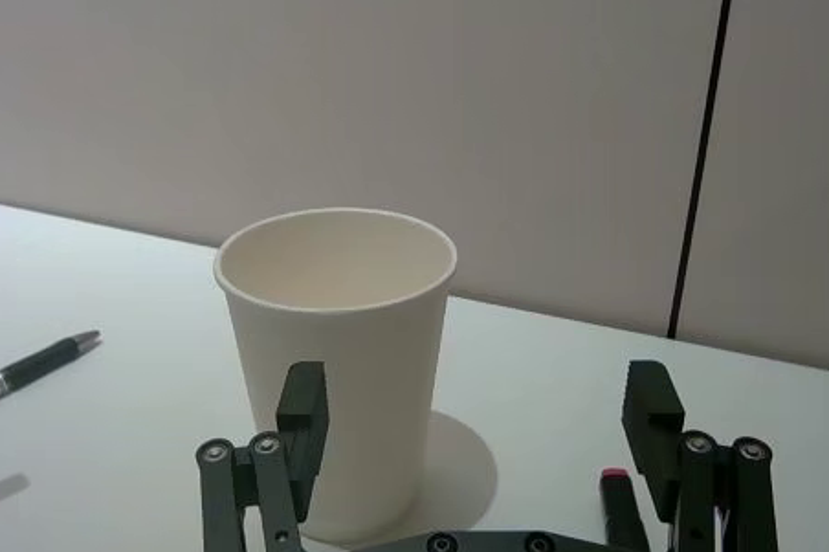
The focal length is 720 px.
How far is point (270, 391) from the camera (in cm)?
25.2
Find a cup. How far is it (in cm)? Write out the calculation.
Pixel: (340, 287)
Opposite edges: (321, 210), (403, 512)
Apparent span = sqrt((403 - 321)^2 + (512 - 210)^2) = 313 px
Real span: about 12.8 cm
Distance = focal length * real span / apparent span = 720 * 12.8 / 313 = 29.4 cm
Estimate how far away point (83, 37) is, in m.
0.508
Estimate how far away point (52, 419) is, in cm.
35.0
